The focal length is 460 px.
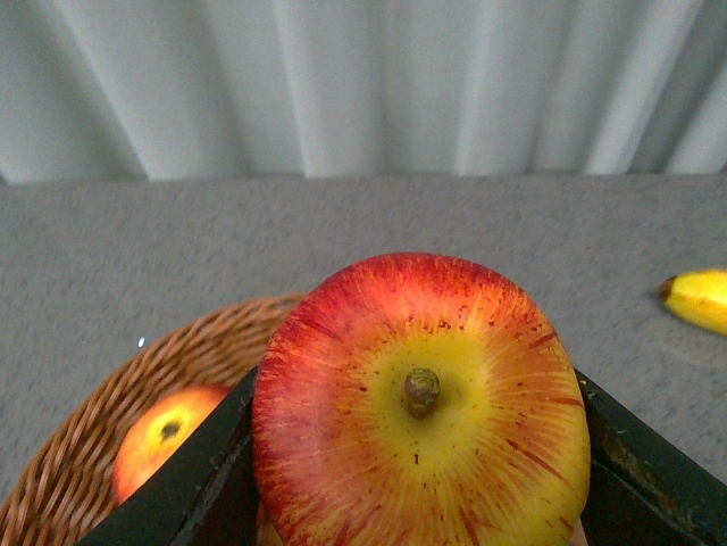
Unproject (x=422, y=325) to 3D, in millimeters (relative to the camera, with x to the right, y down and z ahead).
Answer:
(10, 8, 81)

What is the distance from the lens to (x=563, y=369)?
0.260ft

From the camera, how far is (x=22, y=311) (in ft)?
1.129

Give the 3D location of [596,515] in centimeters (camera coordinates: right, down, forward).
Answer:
(4.0, 4.0, 7.7)

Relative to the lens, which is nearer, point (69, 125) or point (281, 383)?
point (281, 383)

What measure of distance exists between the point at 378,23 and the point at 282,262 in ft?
0.662

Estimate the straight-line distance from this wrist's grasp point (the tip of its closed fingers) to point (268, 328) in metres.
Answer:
0.153

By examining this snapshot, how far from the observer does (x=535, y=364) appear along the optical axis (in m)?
0.078

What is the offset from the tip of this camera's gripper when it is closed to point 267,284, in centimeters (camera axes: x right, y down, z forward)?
(-8.2, -1.7, 24.5)

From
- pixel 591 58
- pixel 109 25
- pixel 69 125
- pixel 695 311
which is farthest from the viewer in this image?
pixel 69 125

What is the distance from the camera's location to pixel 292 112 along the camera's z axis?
15.33 inches

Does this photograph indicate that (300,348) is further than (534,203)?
No

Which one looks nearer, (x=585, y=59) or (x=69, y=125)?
(x=585, y=59)

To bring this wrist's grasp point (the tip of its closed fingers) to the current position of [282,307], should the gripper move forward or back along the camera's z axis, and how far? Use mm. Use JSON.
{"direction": "forward", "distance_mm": 141}

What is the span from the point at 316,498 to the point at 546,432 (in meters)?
0.038

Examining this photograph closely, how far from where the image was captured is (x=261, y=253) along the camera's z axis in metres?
0.370

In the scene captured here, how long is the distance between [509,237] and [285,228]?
18.6cm

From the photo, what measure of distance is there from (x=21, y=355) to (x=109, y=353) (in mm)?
66

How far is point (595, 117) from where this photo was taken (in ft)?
1.298

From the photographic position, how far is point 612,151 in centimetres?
39.8

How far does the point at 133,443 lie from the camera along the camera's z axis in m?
0.191

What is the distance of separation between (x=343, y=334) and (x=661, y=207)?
15.72 inches

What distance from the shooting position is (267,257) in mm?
365

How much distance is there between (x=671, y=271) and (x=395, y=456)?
346 mm

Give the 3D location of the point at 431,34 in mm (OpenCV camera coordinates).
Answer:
(54, -194, 356)

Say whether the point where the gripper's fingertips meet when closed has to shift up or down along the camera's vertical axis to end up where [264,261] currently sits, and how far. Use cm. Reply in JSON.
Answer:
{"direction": "up", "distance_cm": 3.6}

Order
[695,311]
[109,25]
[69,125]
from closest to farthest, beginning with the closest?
[695,311], [109,25], [69,125]
